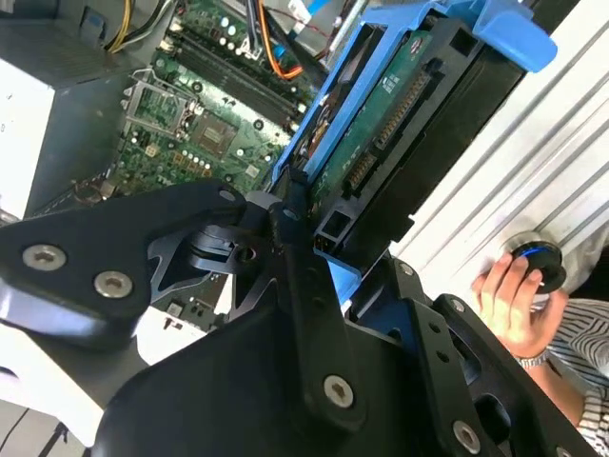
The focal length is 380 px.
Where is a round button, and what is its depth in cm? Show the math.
Position in the image: (533, 262)
Edges: (520, 234), (560, 286)
Apparent size = √((560 - 520)² + (286 - 234)²) = 66 px
True size ≈ 7.4 cm
Distance from the camera = focal length · true size / apparent size = 380 · 7.4 / 66 = 42.6 cm
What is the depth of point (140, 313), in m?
0.068
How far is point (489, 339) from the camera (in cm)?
11.0
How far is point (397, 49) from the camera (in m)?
0.127
